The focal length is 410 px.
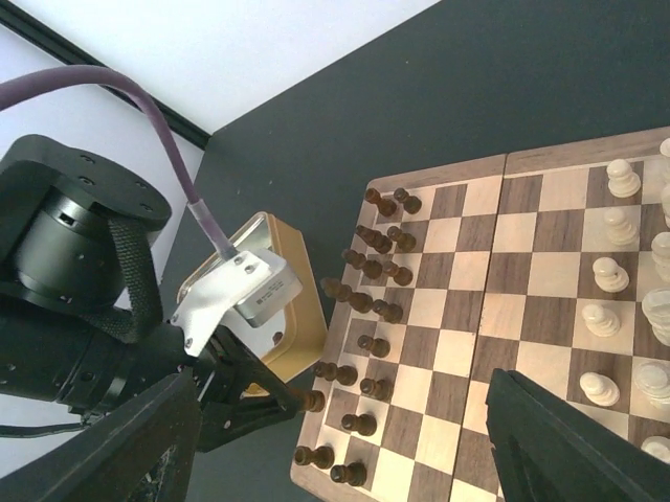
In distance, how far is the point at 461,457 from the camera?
256 millimetres

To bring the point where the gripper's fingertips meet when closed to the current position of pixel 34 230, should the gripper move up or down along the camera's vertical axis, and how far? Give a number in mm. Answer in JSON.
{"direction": "up", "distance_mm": 42}

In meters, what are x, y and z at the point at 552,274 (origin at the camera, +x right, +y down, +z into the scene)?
(0.143, 0.014, 0.262)

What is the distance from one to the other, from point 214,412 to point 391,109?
15.23 inches

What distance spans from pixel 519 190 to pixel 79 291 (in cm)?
28.6

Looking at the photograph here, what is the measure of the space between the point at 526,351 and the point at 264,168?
0.488 metres

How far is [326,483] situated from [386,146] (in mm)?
339

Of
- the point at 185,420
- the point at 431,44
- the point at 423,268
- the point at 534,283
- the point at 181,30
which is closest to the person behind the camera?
the point at 185,420

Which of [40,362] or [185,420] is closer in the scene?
[185,420]

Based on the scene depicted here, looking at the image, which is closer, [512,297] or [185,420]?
[185,420]

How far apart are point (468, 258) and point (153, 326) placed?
22.1 centimetres

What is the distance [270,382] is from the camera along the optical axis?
272 millimetres

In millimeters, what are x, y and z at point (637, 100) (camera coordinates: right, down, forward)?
(222, -110, 293)

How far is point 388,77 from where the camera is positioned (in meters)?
0.512

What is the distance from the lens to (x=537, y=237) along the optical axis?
0.278 meters

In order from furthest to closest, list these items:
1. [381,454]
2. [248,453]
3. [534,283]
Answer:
[248,453]
[381,454]
[534,283]

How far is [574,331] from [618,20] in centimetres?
26.6

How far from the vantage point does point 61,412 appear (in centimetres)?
66.8

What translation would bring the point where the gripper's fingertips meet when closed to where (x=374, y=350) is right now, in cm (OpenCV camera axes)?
(3.1, 4.4, 22.5)

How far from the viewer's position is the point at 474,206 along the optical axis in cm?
32.2

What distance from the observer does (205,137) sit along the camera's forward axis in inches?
36.05

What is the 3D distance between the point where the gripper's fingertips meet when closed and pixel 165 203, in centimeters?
15.2

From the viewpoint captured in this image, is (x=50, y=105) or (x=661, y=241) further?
(x=50, y=105)

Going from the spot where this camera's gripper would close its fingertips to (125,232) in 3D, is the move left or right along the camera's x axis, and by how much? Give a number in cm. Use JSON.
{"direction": "left", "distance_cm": 9.1}

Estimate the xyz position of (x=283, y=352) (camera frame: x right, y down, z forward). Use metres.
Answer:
(-0.044, 0.093, 0.377)

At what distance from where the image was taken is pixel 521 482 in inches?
3.12

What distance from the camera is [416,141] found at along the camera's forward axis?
433mm
